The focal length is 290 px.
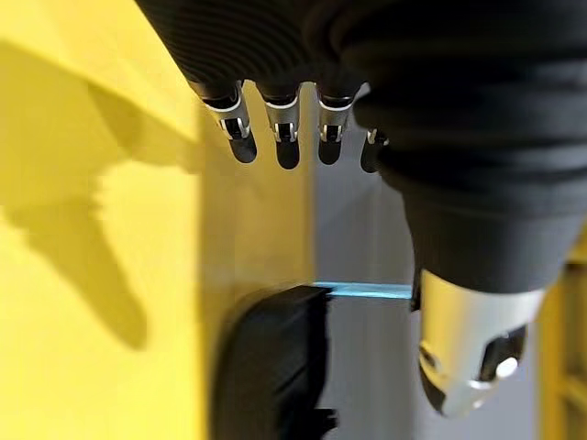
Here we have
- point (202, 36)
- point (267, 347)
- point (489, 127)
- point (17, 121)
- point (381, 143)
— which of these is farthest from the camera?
point (267, 347)

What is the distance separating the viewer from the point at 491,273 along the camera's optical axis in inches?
2.36

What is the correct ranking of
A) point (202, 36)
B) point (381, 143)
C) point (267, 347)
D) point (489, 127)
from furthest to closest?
point (267, 347), point (381, 143), point (202, 36), point (489, 127)

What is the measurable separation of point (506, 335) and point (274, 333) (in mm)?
236

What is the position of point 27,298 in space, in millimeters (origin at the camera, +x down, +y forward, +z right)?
(24, 110, -105)

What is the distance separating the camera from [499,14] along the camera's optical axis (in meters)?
0.041

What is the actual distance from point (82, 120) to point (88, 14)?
51 millimetres

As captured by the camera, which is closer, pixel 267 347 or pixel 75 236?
pixel 75 236

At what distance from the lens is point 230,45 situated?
0.075 m

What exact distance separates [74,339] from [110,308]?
0.020 m

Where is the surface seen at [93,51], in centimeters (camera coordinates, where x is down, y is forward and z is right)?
(-8.7, 13.5, -9.8)

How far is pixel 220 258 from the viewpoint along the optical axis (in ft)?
0.821

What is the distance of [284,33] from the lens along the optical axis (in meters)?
0.068

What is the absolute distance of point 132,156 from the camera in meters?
0.158

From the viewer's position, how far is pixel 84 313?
13.3 cm

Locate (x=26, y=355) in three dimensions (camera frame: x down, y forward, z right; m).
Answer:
(0.046, 0.110, -0.105)

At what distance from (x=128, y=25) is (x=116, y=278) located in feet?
0.445

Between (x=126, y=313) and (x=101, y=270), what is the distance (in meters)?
0.028

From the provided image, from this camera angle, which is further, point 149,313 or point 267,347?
point 267,347

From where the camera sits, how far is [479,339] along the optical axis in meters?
0.068

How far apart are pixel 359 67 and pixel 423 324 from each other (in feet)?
0.217

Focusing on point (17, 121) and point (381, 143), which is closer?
point (17, 121)

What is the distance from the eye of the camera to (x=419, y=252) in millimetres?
70
